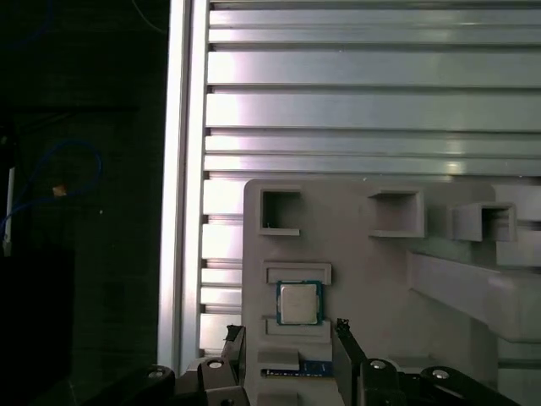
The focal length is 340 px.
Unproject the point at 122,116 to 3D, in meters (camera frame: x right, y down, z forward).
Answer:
(-0.525, -0.322, 1.180)

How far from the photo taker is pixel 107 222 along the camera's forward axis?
3.817ft

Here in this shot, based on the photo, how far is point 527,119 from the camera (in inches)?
11.55

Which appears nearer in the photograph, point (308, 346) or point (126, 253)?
point (308, 346)

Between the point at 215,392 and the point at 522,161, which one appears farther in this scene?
the point at 522,161

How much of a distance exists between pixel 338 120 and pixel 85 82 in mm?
1210

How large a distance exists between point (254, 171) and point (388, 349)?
193mm

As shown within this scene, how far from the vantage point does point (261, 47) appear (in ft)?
1.01

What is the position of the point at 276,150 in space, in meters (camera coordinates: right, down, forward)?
(0.005, -0.051, 0.302)

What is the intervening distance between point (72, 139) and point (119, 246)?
1.377ft

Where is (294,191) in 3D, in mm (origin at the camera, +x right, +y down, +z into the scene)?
(18, -12, 255)

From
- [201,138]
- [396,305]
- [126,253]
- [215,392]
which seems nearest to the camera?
[215,392]

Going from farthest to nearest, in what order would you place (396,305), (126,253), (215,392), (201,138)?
(126,253) → (201,138) → (396,305) → (215,392)

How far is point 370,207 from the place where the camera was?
289mm

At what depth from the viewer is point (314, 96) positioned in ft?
0.99

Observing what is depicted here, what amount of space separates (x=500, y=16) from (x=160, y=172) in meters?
1.05

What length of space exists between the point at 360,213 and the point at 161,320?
0.656 feet

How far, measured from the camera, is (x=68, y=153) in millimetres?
1181

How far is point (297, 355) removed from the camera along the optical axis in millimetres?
276

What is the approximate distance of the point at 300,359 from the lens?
0.932 ft

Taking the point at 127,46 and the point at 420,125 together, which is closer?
the point at 420,125

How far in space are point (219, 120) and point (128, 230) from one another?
3.209ft

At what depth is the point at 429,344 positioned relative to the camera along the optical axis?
28.1 cm
